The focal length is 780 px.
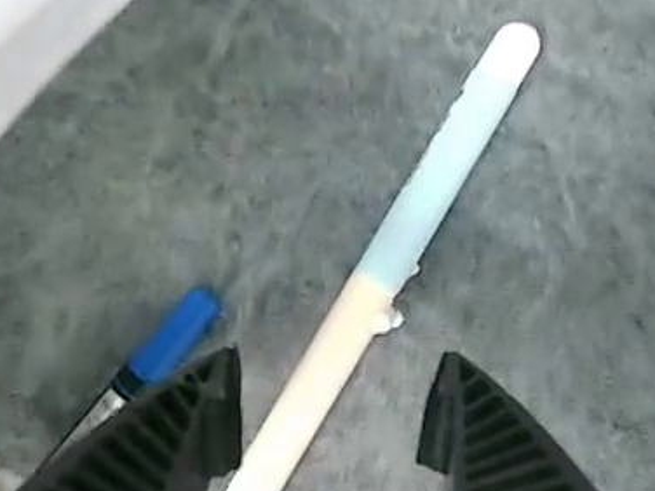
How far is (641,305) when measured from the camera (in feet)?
0.66

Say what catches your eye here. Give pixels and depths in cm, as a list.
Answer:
- pastel pen [399,251]: 18.8 cm

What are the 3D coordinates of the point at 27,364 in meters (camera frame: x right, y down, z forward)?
(-0.076, 0.030, 0.196)

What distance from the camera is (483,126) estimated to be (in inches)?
7.53

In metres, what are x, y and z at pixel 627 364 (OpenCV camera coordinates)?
(0.075, 0.030, 0.200)

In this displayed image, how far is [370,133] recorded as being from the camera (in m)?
0.20

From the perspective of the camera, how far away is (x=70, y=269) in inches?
7.71

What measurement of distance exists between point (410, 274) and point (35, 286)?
3.70 inches

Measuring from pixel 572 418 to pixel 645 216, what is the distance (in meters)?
0.05

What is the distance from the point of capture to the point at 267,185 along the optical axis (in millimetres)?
197

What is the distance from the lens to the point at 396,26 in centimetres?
19.8

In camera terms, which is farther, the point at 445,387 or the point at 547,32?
the point at 547,32

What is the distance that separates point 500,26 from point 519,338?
0.08 m

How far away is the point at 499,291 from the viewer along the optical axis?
199 mm

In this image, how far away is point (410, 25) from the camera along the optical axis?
19.8 centimetres

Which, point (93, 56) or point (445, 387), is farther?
point (93, 56)

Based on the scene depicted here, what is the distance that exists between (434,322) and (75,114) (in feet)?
0.34
